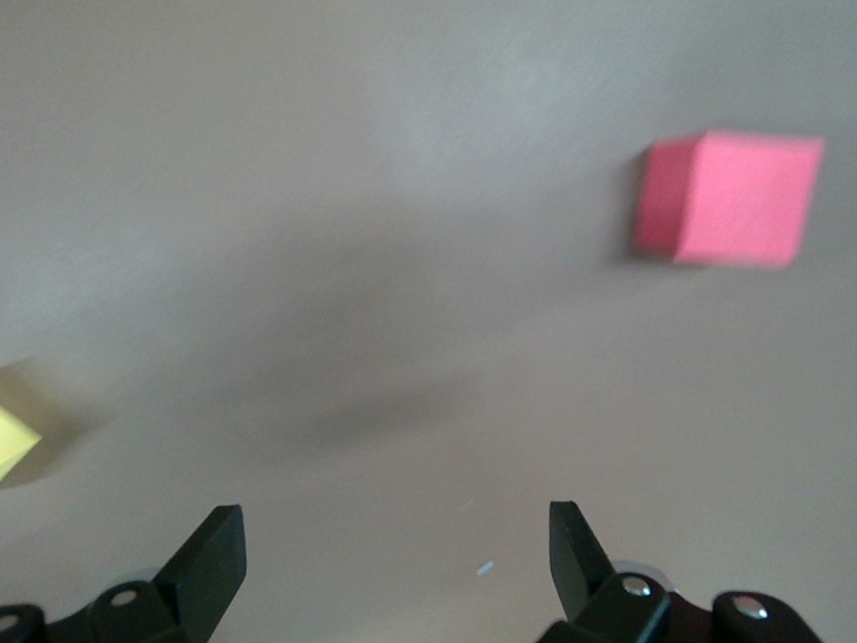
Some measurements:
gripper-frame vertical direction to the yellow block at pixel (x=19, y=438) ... Down
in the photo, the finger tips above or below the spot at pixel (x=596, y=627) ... Above
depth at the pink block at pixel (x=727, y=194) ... 0.26 metres
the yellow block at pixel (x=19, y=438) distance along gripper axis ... 0.17 metres
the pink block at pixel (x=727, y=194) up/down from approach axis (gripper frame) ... Up 0.11 metres
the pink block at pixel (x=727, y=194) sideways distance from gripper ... Right 0.16 metres
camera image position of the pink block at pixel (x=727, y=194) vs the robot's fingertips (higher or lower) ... Higher
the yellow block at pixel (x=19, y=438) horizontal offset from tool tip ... Left 0.26 metres
